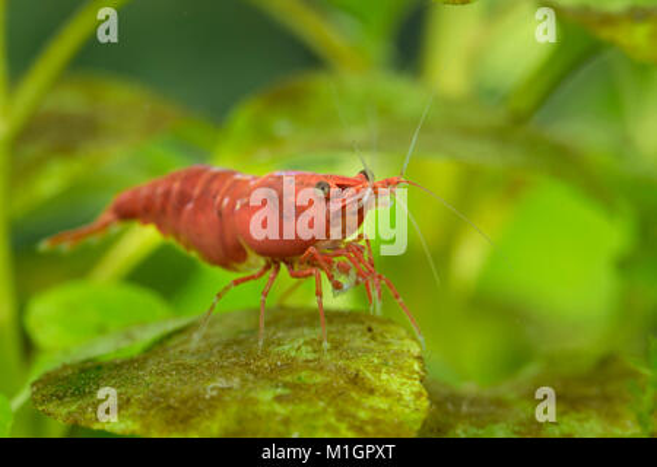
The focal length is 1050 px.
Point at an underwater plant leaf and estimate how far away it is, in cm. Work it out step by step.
Position in the image: (254, 380)
Endpoints: (32, 391), (421, 371)
Size in the image = √((421 - 32)² + (391 - 371)²) = 390 px
Actual size ≈ 2.1 cm
Depth = focal length × actual size / size in the image = 1050 × 2.1 / 390 = 5.7 cm
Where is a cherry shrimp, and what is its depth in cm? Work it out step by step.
Position in the image: (231, 234)
Endpoints: (43, 242), (472, 225)
Size in the image = √((472 - 43)² + (242 - 225)²) = 429 px
Actual size ≈ 2.9 cm
Depth = focal length × actual size / size in the image = 1050 × 2.9 / 429 = 7.1 cm
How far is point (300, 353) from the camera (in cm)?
6.0
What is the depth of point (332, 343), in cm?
6.1
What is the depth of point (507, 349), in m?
0.104
